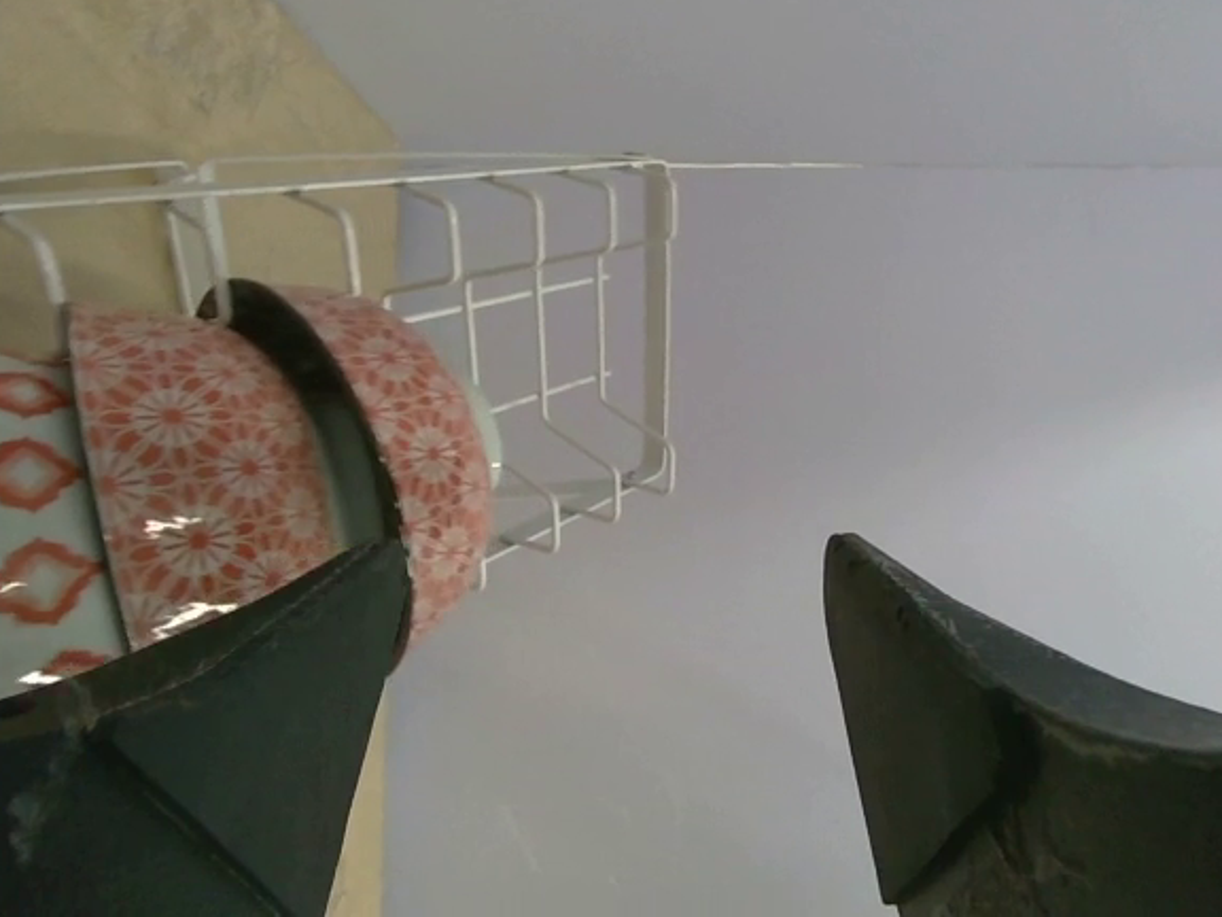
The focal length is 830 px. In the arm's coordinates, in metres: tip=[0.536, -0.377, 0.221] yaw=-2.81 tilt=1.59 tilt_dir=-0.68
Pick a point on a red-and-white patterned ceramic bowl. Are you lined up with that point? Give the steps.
Red-and-white patterned ceramic bowl: pixel (196, 434)
Going straight down, the gripper lands at: (94, 573)
Error right in the image ≈ -0.018 m, ignoring height (the point only appears right of the landing spot because of the viewpoint)
Error up in the image ≈ 0.023 m
Image right, in the arm's axes = (cos(yaw), sin(yaw)) = (cos(-2.81), sin(-2.81)) = (-0.946, -0.326)
Image up, in the arm's axes = (-sin(yaw), cos(yaw)) = (0.326, -0.946)
Move = error right × image right + error up × image up = -0.018 × (-0.946, -0.326) + 0.023 × (0.326, -0.946) = (0.025, -0.016) m
Goal = tip + move = (0.536, -0.377) + (0.025, -0.016) = (0.561, -0.393) m
Length of the move = √(0.025² + (-0.016)²) = 0.030 m
Lined up (within 0.02 m)? 0.030 ≥ 0.02, so no
